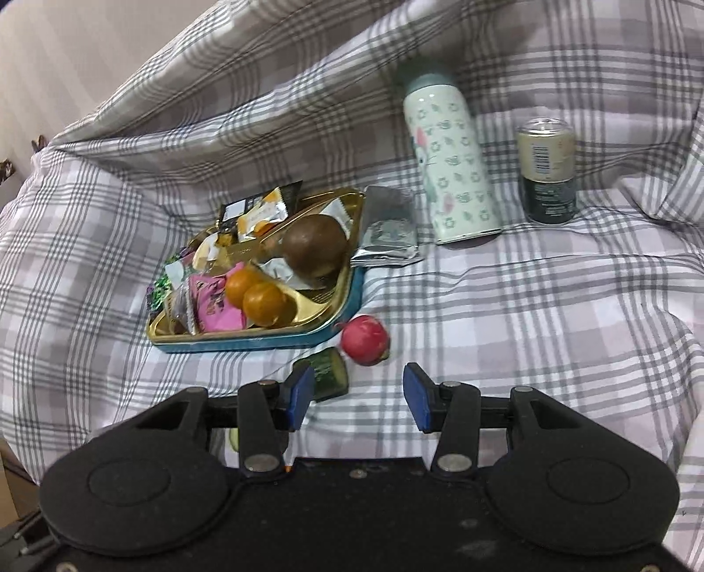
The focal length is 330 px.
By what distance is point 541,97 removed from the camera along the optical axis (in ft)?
0.792

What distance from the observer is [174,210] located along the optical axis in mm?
460

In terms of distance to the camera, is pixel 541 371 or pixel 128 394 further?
pixel 128 394

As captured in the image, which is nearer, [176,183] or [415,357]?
[415,357]

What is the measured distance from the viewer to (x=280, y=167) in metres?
0.412

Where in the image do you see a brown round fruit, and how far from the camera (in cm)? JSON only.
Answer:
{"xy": [315, 246], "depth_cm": 28.8}

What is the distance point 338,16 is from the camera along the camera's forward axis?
0.817 ft

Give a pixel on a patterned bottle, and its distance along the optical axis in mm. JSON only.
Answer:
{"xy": [453, 162], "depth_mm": 265}

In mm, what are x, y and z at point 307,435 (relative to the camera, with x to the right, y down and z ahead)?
(-41, 112, 229)

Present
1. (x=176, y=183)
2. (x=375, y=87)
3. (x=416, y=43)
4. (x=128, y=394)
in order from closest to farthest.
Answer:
(x=416, y=43), (x=375, y=87), (x=128, y=394), (x=176, y=183)

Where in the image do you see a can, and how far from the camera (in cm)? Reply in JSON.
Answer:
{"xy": [548, 172], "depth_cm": 24.0}

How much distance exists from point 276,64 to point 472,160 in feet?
0.803

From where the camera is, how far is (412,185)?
37.2 centimetres

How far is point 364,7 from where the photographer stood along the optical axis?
237mm

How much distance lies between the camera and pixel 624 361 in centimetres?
17.1

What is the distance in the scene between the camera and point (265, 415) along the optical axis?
75mm

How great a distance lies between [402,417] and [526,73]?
12.71 inches

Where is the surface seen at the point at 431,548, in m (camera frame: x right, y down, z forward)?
(0.010, 0.038, 0.036)

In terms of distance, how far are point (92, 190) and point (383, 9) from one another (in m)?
0.501

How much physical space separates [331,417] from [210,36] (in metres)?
0.382
